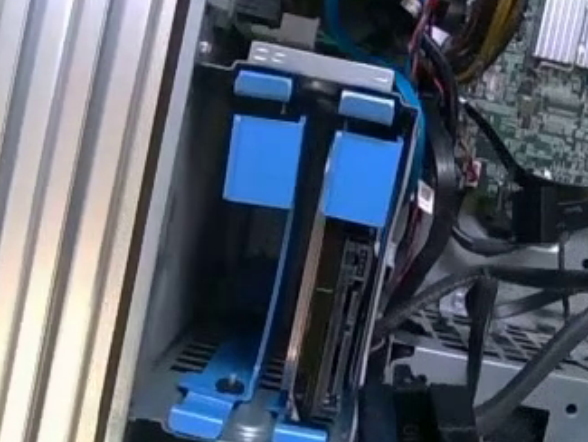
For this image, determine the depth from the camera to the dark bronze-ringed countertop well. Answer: no dark bronze-ringed countertop well visible
